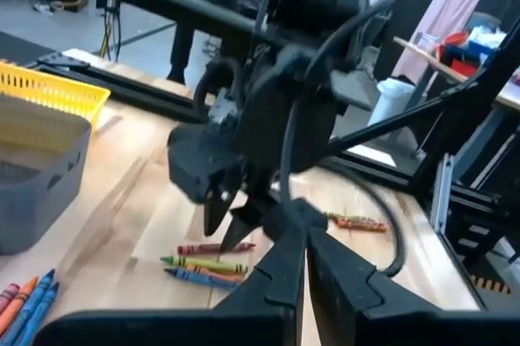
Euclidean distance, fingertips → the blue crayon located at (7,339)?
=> 0.246 m
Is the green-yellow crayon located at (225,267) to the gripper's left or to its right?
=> left
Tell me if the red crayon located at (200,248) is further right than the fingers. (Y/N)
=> N
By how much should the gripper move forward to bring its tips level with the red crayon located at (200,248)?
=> 0.217 m
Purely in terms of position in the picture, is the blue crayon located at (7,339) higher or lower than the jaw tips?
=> lower
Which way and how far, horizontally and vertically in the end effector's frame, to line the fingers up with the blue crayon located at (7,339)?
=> left by 0.198 m and down by 0.123 m
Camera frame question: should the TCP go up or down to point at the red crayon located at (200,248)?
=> down
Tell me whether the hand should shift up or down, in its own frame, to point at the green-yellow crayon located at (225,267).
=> down
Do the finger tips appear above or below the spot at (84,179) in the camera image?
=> below
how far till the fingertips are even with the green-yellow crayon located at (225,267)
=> 0.198 m
